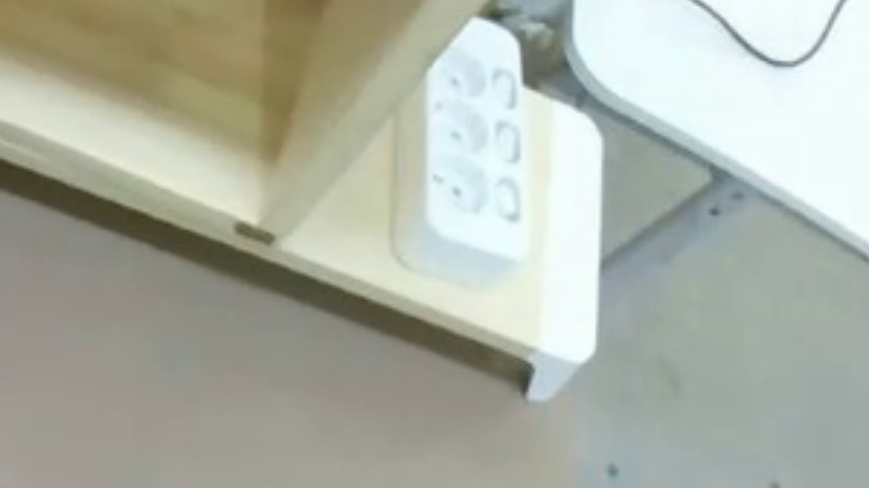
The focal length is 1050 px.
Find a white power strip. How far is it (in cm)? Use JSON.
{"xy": [463, 225], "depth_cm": 57.1}
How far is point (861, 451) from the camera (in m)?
2.123
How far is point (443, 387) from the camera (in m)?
0.635
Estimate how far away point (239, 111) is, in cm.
57.1
